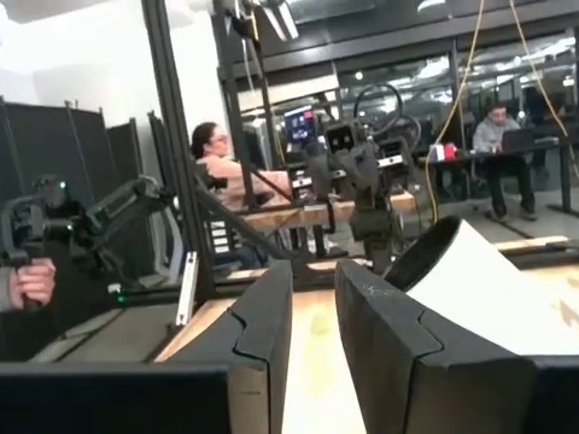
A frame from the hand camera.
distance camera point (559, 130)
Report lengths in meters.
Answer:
I'd estimate 4.191 m.
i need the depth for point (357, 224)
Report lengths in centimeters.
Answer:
73.5 cm, roughly.
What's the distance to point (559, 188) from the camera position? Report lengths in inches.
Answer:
Estimated at 173.9 in.
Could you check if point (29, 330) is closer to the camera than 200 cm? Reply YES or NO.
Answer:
NO
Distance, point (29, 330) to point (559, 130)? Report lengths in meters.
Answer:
Straight line: 5.181 m.
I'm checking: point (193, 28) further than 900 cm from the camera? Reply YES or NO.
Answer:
NO
